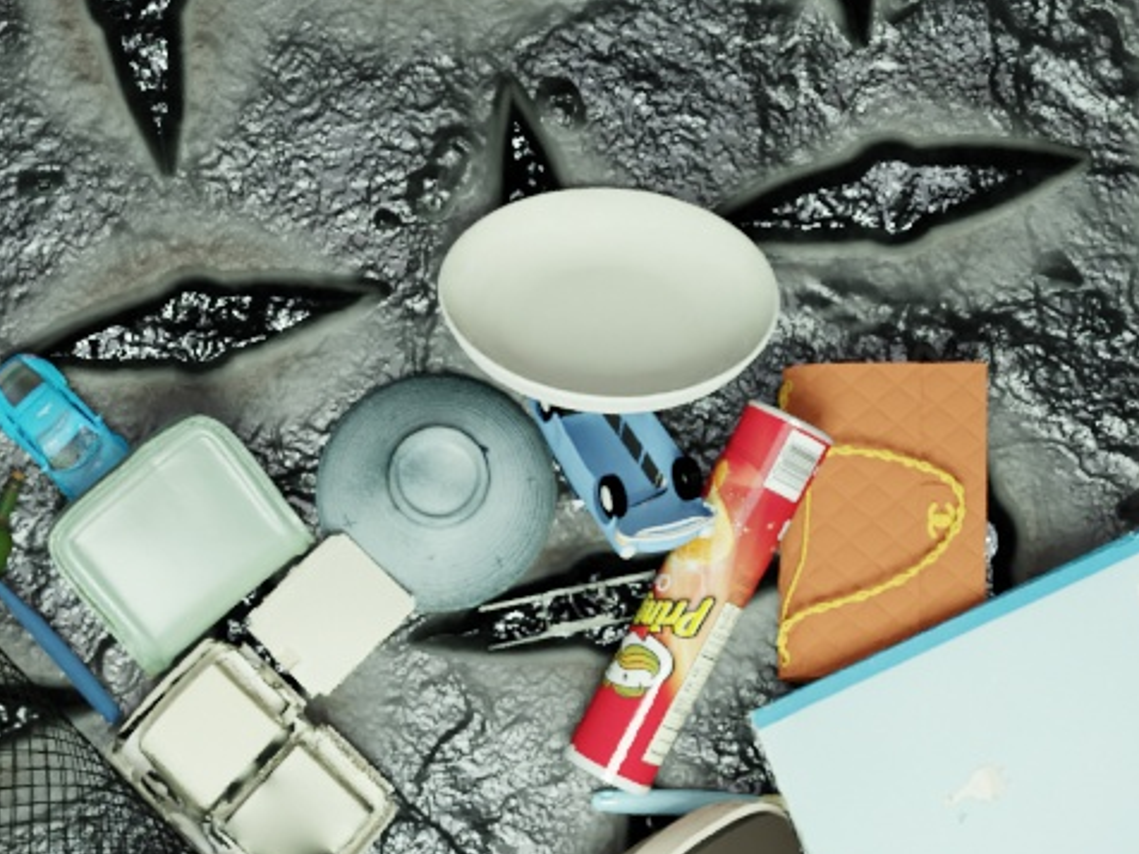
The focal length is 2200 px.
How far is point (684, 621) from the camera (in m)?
1.16
